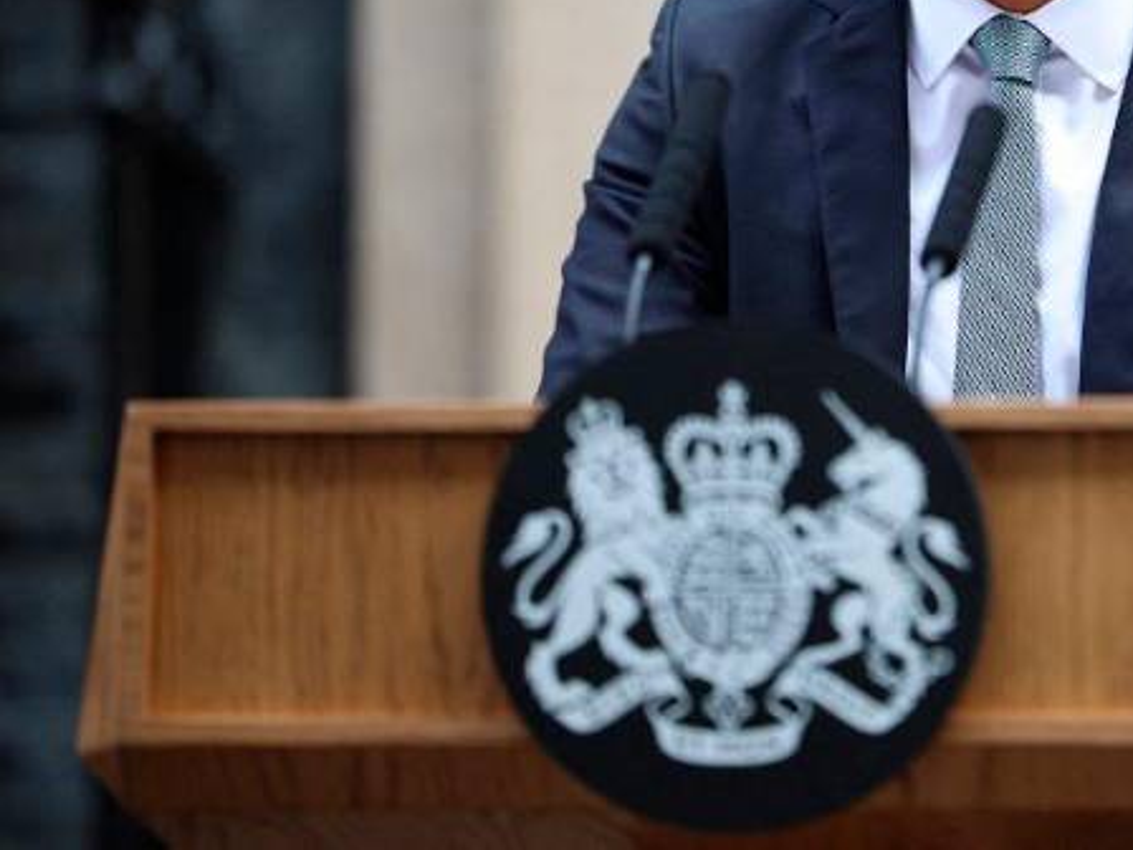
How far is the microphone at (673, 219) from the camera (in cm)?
596.1
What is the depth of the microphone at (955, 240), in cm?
601.2
